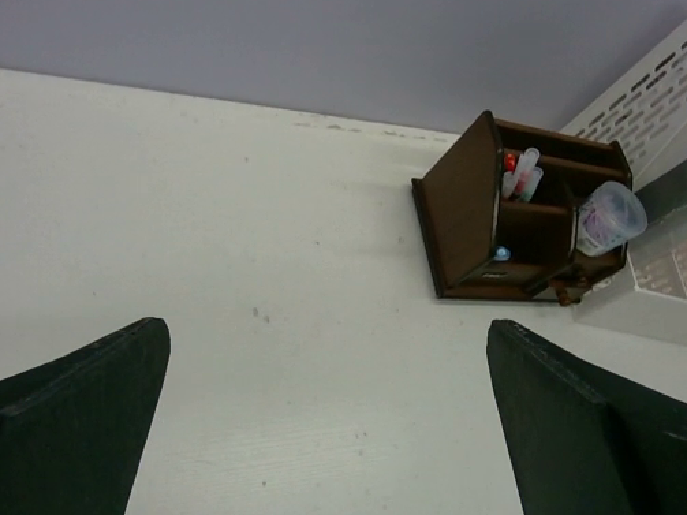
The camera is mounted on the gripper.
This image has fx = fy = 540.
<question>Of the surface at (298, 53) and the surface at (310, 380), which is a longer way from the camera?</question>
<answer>the surface at (298, 53)</answer>
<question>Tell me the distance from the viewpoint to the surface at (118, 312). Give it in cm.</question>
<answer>about 40.6 cm</answer>
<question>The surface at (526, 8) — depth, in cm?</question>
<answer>about 53.1 cm</answer>
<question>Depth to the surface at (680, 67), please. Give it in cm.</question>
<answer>about 55.8 cm</answer>
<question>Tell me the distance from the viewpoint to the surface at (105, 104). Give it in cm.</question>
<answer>about 48.9 cm</answer>
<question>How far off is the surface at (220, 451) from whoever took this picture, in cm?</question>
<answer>about 38.9 cm</answer>
